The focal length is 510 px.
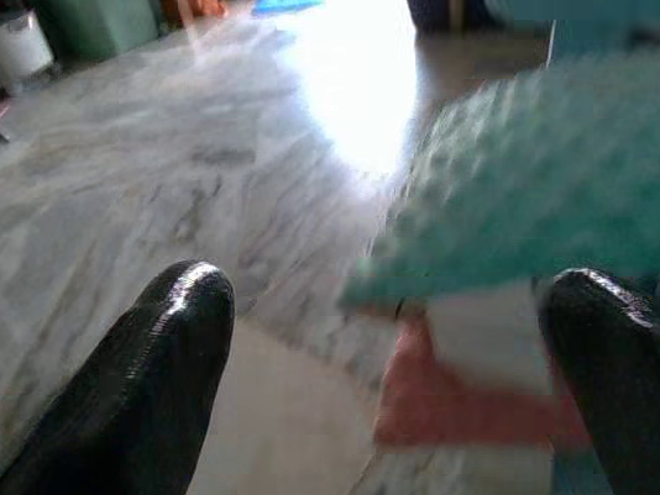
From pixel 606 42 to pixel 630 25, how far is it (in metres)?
0.020

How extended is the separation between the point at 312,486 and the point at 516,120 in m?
0.549

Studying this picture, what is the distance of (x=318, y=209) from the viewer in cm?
109.9

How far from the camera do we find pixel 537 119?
9.75 inches

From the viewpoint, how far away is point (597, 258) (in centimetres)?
19.9

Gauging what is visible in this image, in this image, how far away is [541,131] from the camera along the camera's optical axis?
0.782 ft

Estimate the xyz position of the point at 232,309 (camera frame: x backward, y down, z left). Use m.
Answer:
(-0.105, 0.013, 0.020)

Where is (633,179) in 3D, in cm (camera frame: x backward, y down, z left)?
(-20.3, -2.9, -12.7)

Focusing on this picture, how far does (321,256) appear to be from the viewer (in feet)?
3.206

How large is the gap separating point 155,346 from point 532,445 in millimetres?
239

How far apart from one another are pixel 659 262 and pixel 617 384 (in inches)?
5.76

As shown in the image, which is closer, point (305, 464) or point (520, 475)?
point (520, 475)

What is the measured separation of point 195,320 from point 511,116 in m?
0.228

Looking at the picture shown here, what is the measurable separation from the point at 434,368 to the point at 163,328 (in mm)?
206

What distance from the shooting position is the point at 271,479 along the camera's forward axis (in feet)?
2.161

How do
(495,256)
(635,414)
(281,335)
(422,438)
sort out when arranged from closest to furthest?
(635,414) < (495,256) < (422,438) < (281,335)

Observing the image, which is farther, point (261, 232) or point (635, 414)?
point (261, 232)

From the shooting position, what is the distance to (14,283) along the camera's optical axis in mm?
1059

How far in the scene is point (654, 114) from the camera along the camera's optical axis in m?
0.220

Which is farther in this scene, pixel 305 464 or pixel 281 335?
pixel 281 335

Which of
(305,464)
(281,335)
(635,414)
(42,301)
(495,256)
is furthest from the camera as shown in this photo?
(42,301)

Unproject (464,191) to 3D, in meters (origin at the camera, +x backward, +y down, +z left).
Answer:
(-0.235, -0.026, -0.064)

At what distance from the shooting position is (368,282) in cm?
23.8
